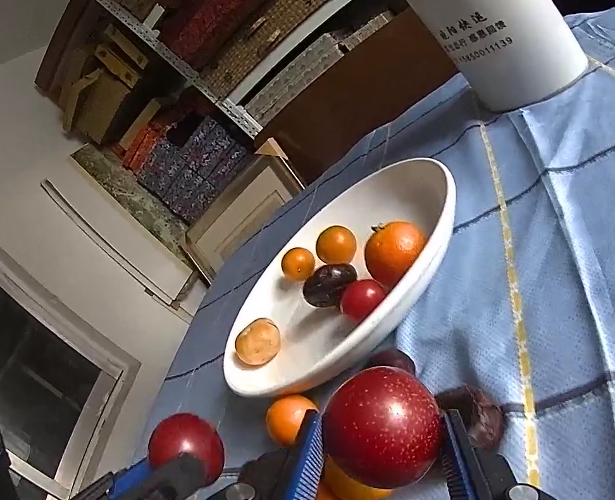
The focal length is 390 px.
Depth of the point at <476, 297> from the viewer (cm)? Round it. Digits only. 21
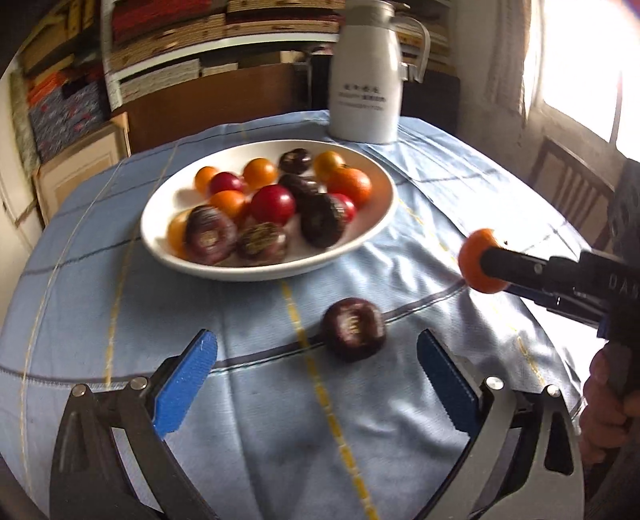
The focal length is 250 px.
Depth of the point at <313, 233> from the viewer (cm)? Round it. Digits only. 19
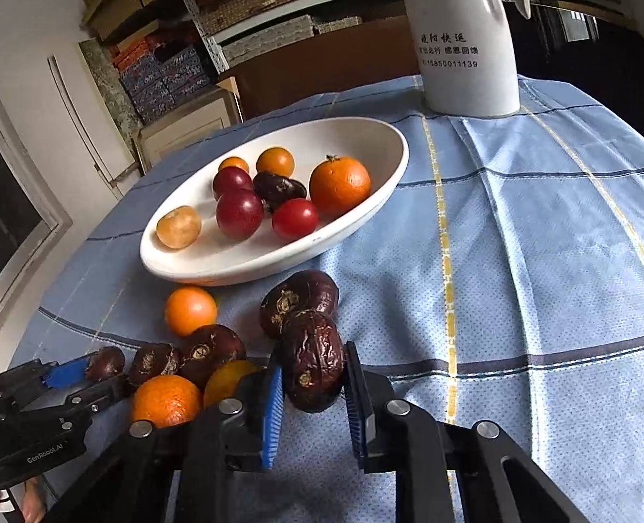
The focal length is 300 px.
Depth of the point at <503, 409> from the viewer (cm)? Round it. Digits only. 10
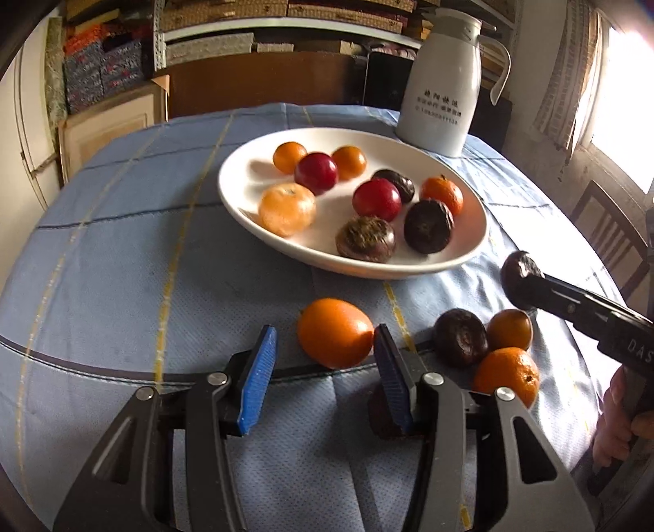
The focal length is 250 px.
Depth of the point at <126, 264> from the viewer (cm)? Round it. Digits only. 17
